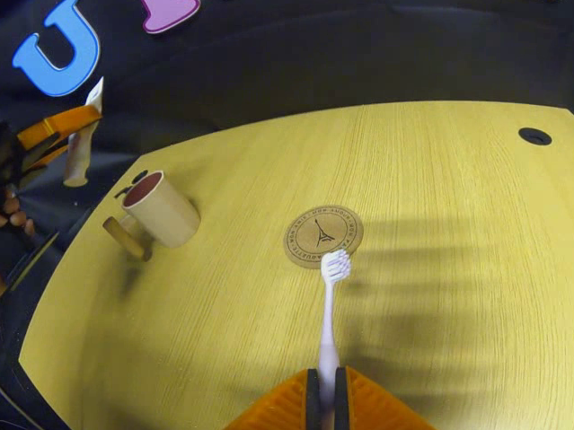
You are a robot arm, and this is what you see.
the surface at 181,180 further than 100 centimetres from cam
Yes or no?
no
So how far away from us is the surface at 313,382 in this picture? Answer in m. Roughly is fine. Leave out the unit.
0.11
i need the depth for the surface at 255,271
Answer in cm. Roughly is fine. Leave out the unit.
33
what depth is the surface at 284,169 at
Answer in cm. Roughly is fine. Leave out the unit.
46
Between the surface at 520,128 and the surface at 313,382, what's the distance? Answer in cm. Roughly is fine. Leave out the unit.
51
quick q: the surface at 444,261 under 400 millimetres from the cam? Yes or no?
yes
